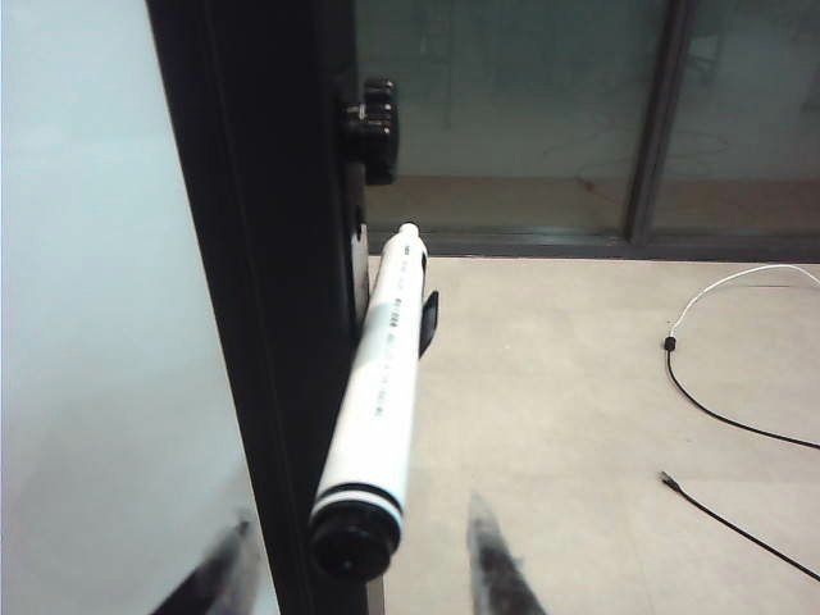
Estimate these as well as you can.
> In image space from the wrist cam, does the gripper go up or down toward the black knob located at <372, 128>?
Shift up.
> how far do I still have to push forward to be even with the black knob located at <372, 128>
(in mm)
Something like 57 millimeters.
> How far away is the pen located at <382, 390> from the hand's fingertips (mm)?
I estimate 31 millimeters.
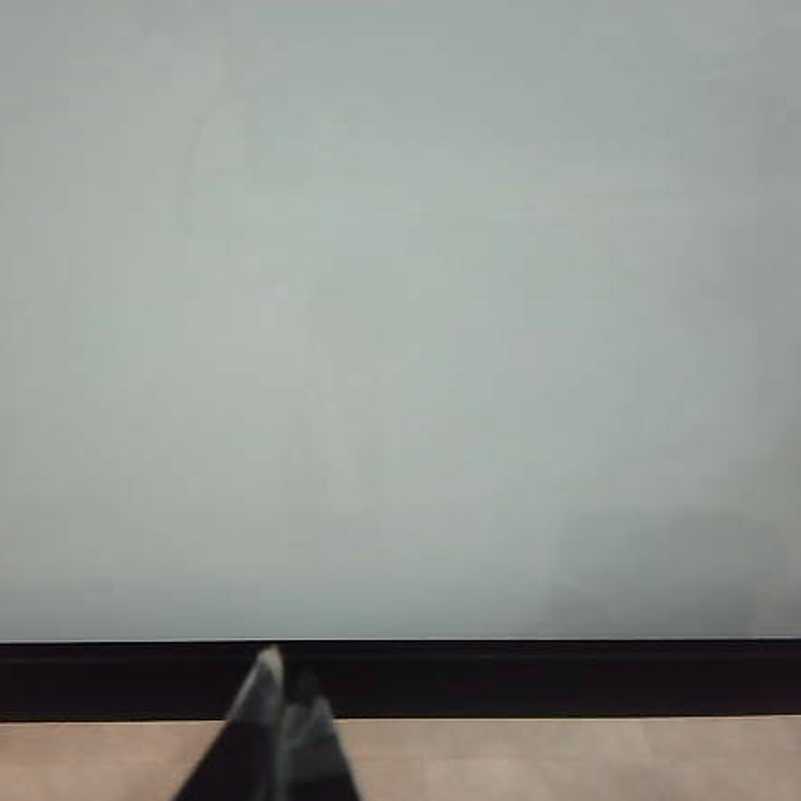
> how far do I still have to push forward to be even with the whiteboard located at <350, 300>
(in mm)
Something like 250 millimeters.
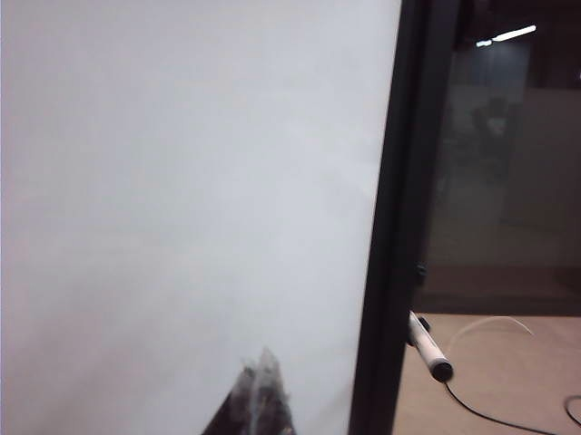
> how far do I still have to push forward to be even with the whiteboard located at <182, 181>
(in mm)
Something like 211 millimeters.
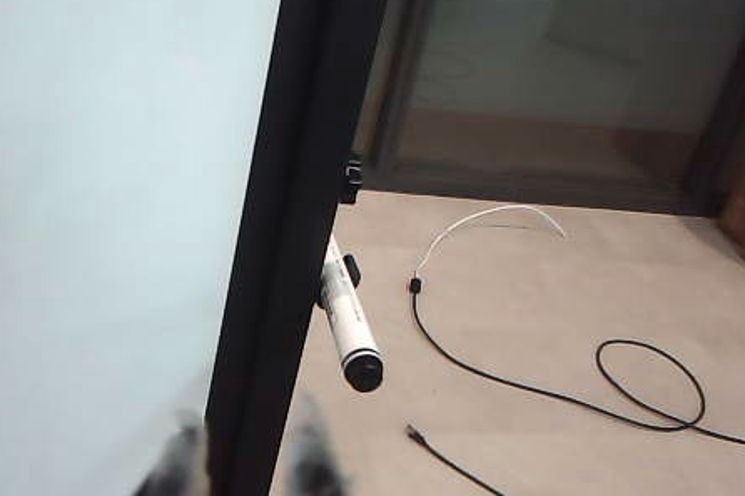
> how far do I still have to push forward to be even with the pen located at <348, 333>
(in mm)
Something like 152 millimeters.
